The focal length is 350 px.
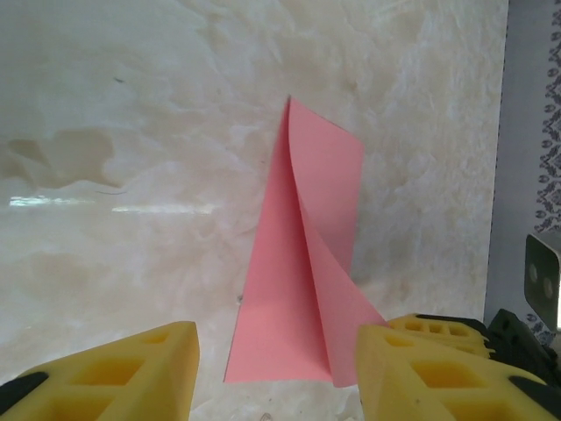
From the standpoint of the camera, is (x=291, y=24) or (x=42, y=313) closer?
(x=42, y=313)

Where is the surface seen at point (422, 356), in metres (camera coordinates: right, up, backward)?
(0.031, -0.030, -0.072)

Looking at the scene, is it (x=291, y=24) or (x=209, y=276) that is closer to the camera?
(x=209, y=276)

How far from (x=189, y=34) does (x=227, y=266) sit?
135mm

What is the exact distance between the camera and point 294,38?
23.8cm

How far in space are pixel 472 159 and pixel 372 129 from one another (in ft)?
0.816

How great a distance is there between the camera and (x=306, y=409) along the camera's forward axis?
10.85 inches

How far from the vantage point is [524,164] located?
597mm

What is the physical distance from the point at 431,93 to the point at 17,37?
1.225 feet

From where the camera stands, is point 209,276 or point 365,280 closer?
point 209,276

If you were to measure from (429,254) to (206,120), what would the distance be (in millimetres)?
317

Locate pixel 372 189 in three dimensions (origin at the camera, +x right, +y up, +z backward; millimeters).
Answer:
(89, 22, -315)

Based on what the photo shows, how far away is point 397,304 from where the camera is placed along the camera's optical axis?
36.2 cm

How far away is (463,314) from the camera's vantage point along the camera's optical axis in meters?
0.491

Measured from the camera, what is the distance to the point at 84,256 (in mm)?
161

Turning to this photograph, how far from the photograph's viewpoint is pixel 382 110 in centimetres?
31.7

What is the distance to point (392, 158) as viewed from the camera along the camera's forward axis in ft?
1.096

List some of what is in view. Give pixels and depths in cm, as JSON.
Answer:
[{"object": "glossy worktop", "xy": [114, 207], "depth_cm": 16.8}]
